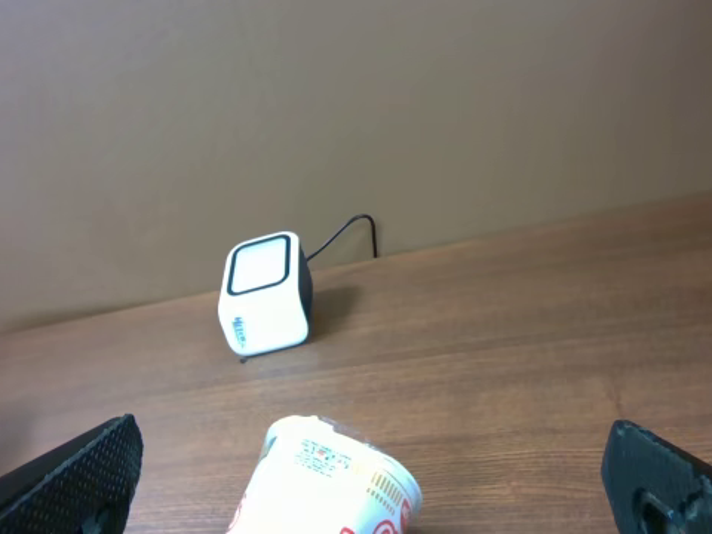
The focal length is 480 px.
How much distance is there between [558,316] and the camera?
41.9 centimetres

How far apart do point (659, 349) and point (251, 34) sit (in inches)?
20.25

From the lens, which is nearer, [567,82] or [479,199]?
[567,82]

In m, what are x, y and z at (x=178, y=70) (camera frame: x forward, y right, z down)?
(0.582, -0.212, -0.236)

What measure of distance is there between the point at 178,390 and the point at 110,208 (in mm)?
328

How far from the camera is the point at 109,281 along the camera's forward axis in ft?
2.46

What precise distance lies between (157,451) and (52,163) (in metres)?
0.46

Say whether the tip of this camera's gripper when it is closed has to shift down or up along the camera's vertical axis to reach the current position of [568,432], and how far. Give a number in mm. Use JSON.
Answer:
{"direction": "down", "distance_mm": 73}

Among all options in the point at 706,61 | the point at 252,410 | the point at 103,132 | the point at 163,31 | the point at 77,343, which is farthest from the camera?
the point at 77,343

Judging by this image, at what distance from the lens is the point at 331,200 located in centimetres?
62.9

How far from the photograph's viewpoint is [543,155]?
559mm

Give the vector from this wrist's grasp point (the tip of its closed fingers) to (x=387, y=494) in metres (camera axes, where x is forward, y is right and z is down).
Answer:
(0.137, 0.013, 0.075)

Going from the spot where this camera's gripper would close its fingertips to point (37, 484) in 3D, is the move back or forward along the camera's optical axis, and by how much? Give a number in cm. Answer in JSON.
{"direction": "back", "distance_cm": 2.6}

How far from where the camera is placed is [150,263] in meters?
0.72

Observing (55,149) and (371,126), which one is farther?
(55,149)

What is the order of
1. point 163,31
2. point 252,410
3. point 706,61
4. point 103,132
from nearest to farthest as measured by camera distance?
point 252,410
point 706,61
point 163,31
point 103,132

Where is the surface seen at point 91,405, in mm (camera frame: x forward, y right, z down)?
(521, -282, 148)

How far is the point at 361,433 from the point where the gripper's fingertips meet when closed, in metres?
0.28

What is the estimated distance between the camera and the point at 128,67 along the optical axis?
589 millimetres

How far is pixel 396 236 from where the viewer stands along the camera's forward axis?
0.64m

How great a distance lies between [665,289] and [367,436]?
285 mm

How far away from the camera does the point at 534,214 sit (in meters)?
0.59

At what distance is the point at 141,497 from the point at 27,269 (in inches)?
21.77

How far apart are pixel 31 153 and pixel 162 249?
0.694 ft

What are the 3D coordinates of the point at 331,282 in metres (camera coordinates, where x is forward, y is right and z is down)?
(0.621, -0.031, 0.020)

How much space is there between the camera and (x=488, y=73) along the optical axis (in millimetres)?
527

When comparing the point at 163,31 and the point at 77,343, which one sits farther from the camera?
the point at 77,343
